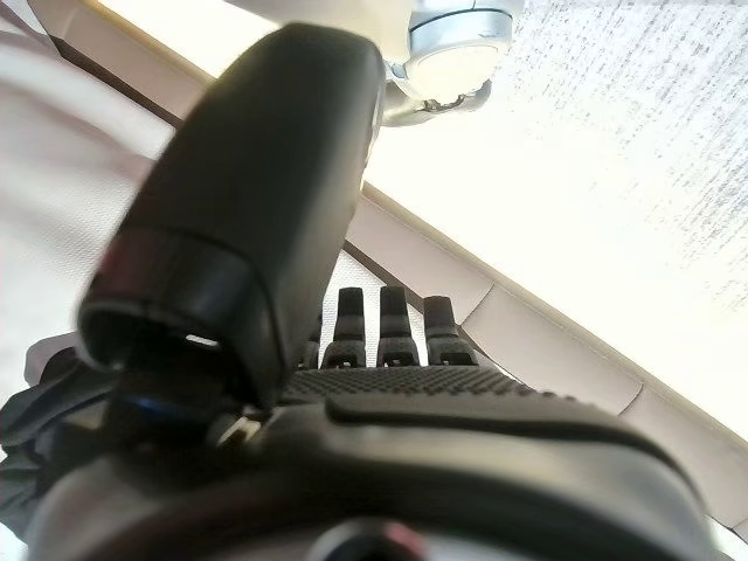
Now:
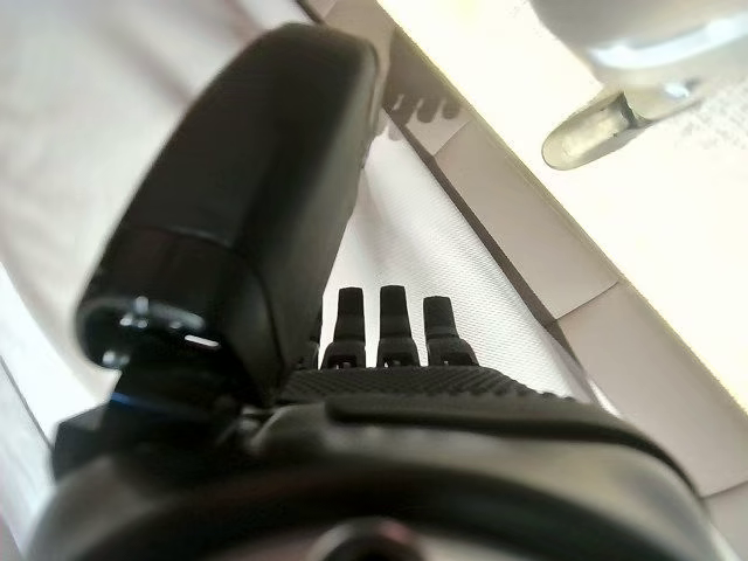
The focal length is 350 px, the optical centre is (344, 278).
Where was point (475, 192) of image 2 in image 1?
[362, 240]
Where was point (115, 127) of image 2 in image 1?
[34, 276]
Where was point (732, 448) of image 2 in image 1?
[597, 374]
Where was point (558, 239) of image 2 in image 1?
[432, 259]
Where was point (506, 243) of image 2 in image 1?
[396, 274]
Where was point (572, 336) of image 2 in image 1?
[463, 329]
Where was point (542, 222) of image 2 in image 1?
[418, 249]
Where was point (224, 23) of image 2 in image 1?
[111, 160]
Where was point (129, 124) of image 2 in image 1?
[47, 271]
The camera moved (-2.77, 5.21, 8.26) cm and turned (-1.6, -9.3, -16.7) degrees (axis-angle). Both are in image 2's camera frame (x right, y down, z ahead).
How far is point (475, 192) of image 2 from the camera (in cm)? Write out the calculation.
Match in image 1: (362, 240)
Lens distortion: small
Corrected for the turn = (362, 240) rotated by (1.6, 9.3, 16.7) degrees = (431, 245)
Disparity in y = 245 - 192 = 53 px
Pixels from centre = 245 - 278 = -33 px
Depth = (focal length · move down - pixels from centre · move ahead) / disparity = (350 · 5.21 - (-33) · 8.26) / 53 = (1823.5 - (-272.58)) / 53 = 2096.08 / 53 = 39.5 cm
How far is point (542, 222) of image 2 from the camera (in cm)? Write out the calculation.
Match in image 1: (418, 249)
Lens distortion: small
Corrected for the turn = (418, 249) rotated by (1.6, 9.3, 16.7) degrees = (487, 270)
Disparity in x = 487 - 542 = -55 px
Pixels from centre = 487 - 344 = 143 px
Depth = (focal length · move right - pixels from centre · move ahead) / disparity = (350 · (-2.77) - 143 · 8.26) / (-55) = (-969.5 - 1181.18) / (-55) = -2150.68 / (-55) = 39.1 cm
